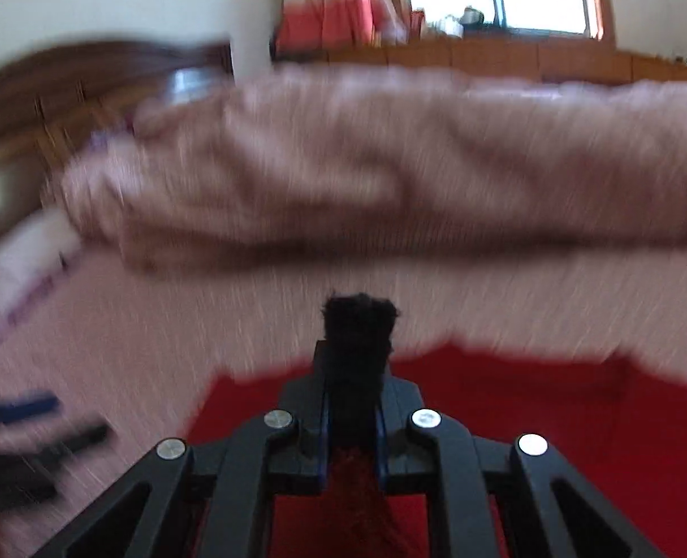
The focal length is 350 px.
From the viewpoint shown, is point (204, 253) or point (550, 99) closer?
point (550, 99)

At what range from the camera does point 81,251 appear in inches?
23.04

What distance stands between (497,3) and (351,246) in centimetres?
239.3

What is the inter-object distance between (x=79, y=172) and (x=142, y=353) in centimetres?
65.8

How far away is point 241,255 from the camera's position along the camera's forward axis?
0.414 m

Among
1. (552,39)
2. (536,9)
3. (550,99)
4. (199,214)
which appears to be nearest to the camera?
(550,99)

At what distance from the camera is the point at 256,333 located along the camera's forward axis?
320 mm

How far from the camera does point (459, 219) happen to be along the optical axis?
30.6 cm

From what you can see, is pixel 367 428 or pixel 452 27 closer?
pixel 367 428

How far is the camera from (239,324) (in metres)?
0.337

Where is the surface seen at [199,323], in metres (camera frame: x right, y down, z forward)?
(-0.154, 0.049, 0.349)

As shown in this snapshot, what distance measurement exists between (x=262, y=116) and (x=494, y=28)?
2050 millimetres

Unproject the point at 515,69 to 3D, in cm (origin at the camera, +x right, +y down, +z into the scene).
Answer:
(94.2, -112.5, 146.3)

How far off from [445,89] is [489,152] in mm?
82

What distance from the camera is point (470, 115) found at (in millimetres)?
284

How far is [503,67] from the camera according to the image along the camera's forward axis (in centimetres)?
148.6

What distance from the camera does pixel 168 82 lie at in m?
1.247
